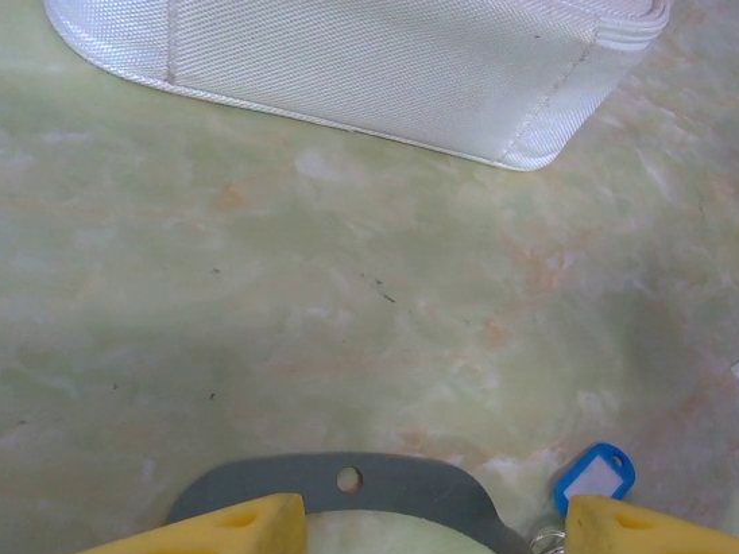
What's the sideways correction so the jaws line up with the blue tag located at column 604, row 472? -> From here, 7.2 centimetres to the right.
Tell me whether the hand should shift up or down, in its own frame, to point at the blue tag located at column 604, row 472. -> Move down.
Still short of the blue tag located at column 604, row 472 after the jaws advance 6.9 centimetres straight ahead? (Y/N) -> Y
